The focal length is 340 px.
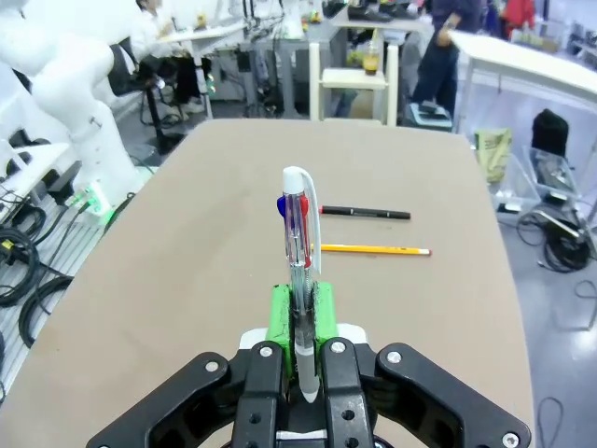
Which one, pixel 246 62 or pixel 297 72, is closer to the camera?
pixel 246 62

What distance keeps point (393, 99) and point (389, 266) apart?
1.349 meters

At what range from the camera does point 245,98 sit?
238.2 cm

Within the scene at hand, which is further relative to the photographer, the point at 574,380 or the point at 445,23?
the point at 445,23

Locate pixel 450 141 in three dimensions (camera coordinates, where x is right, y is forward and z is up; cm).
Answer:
(30.8, 62.6, 18.2)

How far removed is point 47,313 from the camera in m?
0.507

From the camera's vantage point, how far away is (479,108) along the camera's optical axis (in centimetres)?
272.2

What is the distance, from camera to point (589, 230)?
1414 mm

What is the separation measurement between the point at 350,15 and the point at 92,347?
2.205m

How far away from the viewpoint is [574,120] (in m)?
2.645

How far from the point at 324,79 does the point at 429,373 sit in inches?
64.85

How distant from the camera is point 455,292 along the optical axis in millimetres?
367

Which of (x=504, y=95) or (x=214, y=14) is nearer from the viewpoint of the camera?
(x=214, y=14)

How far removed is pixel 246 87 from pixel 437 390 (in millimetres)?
2498

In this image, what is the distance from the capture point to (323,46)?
195.8cm

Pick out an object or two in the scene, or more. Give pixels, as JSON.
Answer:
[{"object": "clear pen", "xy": [298, 224]}]

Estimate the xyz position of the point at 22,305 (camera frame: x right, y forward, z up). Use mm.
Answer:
(-565, 512, -153)

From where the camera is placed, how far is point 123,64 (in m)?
1.969
